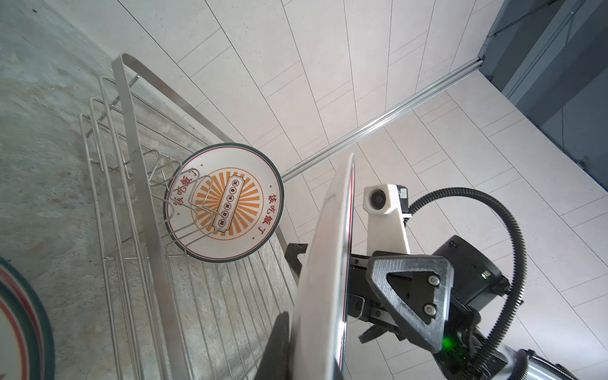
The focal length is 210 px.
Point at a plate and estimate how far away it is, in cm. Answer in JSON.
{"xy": [224, 195], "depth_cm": 33.5}
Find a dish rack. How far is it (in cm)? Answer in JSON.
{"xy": [193, 313], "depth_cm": 29.7}
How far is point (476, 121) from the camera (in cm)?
76.9
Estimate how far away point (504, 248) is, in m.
0.645
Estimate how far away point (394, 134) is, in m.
0.856
